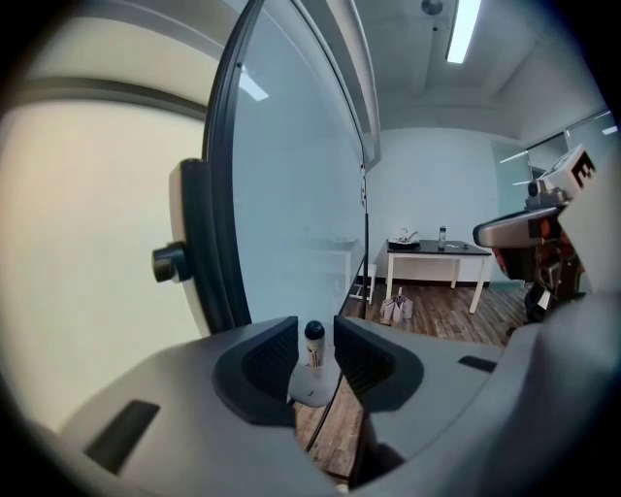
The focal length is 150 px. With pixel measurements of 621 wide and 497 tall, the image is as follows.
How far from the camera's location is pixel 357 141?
0.812 meters

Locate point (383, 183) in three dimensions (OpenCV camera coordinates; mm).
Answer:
(1048, -924, 1974)

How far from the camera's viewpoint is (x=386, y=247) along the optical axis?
2110 mm

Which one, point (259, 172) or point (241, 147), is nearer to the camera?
point (241, 147)

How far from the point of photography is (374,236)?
7.104 ft

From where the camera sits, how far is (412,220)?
1880 millimetres

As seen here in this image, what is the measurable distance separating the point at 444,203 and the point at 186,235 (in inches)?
100.51

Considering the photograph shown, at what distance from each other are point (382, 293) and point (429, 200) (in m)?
1.506

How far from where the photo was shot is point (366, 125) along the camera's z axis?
6.257ft

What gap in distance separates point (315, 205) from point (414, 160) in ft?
7.808

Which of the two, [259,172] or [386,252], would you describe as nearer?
[259,172]

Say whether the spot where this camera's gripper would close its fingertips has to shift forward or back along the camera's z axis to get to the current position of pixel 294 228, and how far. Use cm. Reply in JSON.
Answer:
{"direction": "forward", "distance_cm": 7.4}

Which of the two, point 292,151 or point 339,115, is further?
point 339,115

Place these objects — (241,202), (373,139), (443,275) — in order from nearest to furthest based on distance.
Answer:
(241,202)
(373,139)
(443,275)

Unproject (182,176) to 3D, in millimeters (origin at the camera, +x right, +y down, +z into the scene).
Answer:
(-73, -39, 62)

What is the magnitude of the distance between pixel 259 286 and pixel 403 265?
2.490m

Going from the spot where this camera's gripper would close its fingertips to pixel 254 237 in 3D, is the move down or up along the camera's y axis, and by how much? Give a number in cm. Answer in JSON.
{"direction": "up", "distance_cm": 6.1}

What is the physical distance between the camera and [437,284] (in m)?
1.909

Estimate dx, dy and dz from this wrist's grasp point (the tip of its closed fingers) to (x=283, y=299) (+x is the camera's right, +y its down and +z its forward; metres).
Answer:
(-0.043, 0.011, 0.058)

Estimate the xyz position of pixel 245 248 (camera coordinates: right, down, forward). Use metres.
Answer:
(-0.056, 0.003, 0.114)

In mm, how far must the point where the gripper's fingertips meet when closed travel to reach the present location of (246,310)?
64

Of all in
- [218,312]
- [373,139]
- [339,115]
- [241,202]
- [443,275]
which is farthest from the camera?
[443,275]

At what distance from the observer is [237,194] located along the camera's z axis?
0.104 m

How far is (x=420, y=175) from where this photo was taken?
1.713 meters

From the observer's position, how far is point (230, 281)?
9.6 centimetres

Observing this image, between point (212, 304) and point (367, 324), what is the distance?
0.327 feet

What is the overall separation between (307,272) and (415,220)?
7.400ft
